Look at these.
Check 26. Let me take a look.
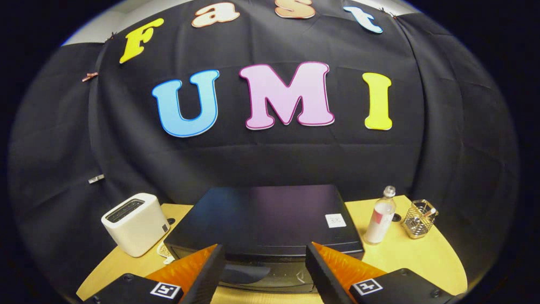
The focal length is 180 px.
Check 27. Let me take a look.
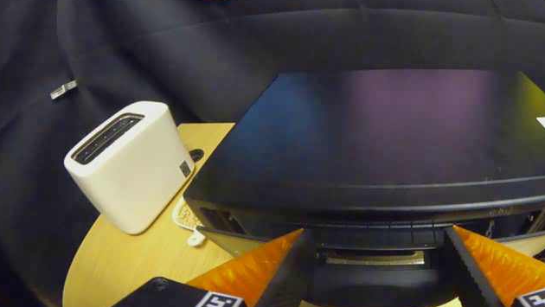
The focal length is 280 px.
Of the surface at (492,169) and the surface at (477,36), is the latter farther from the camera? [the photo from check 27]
Yes.
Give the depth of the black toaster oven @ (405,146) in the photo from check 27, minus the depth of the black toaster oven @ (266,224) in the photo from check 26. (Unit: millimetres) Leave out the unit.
-89
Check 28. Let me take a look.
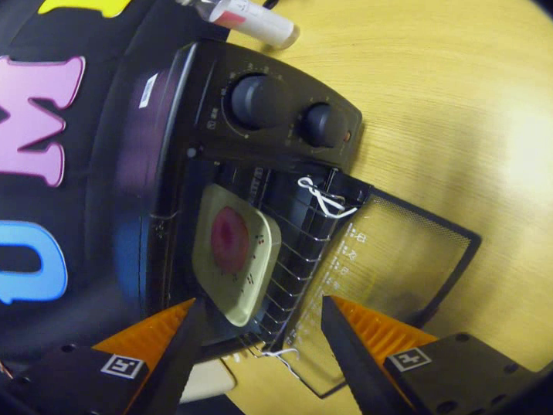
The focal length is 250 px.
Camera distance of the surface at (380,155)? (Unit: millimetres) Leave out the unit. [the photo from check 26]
743
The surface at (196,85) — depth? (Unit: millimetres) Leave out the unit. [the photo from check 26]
686
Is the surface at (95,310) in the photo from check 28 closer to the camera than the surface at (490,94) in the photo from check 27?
No.
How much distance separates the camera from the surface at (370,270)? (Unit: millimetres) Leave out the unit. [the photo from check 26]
70
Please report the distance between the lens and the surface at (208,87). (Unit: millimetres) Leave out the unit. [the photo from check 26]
691
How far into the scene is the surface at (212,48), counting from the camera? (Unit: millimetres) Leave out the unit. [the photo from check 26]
639
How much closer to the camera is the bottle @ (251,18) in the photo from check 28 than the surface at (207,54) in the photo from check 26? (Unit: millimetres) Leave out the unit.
407
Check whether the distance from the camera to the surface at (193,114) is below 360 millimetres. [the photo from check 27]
No.
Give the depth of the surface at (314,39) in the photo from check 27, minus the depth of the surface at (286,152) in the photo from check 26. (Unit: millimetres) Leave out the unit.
-137
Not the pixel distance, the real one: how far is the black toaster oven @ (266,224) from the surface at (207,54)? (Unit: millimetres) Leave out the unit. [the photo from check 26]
798
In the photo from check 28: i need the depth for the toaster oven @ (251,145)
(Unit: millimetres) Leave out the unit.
153
